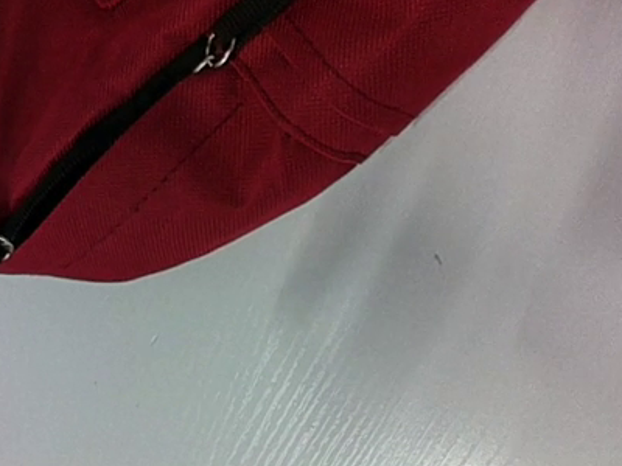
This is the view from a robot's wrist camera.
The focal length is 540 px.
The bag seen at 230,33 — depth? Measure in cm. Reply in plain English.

12.3 centimetres, roughly.

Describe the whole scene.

A red fabric item with a black zipper and silver-coloured metal pulls fills the upper left of the view. Below and to the right is a pale, slightly glossy surface with soft shadows, a streaky reflection and a small dark speck.

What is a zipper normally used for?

It is used to open and close an opening in fabric, such as a pocket or compartment.

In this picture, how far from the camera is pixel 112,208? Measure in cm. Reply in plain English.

Its depth is about 13.8 centimetres.

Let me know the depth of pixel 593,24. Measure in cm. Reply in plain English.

About 12.4 centimetres from the camera.

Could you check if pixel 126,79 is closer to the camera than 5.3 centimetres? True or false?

false

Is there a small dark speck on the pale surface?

Yes, there is.

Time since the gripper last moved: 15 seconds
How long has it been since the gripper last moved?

15 seconds

